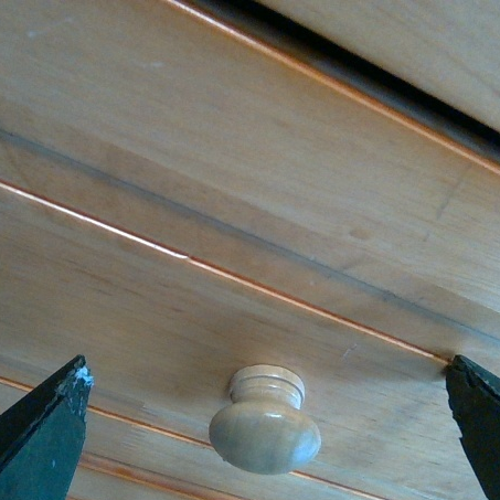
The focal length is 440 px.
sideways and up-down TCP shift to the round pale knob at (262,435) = right by 0 cm, down by 1 cm
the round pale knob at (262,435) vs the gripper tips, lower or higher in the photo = lower
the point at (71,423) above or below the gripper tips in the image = below
